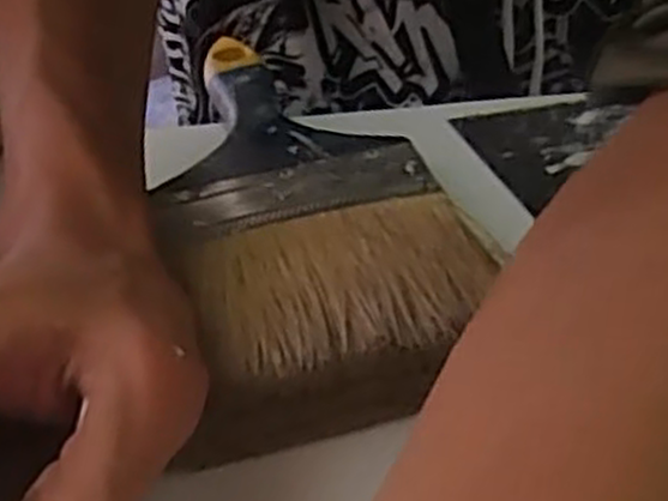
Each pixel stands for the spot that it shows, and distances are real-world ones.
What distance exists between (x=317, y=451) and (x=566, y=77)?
0.380 meters

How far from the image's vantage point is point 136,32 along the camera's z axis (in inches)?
12.73

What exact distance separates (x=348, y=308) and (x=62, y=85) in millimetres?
112

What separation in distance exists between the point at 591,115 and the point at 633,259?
22.0 centimetres

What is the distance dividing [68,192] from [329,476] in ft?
0.341

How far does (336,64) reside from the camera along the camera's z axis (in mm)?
565

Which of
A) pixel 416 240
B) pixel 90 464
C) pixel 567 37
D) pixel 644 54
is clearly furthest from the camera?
pixel 567 37

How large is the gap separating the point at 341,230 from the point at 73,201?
0.078 m

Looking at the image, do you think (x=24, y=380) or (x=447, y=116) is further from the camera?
(x=447, y=116)

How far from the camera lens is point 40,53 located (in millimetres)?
284

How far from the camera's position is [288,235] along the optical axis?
283mm

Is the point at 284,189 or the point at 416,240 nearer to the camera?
the point at 416,240

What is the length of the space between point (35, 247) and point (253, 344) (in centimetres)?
6.1

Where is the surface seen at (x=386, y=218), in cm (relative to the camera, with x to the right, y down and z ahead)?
(1.6, -1.0, 28.5)

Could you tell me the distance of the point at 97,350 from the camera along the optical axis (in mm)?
198

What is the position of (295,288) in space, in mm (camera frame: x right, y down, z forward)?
(-10, 10, 257)

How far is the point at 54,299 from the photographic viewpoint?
208 millimetres

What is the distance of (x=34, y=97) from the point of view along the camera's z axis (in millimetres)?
277

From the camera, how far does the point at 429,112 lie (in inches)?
15.00

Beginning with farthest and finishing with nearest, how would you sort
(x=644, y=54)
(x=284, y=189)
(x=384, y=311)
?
(x=284, y=189) > (x=384, y=311) > (x=644, y=54)

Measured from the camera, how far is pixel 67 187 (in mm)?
257

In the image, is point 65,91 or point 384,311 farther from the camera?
point 65,91

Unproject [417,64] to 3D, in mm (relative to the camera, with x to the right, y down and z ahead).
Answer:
(48, -107, 539)
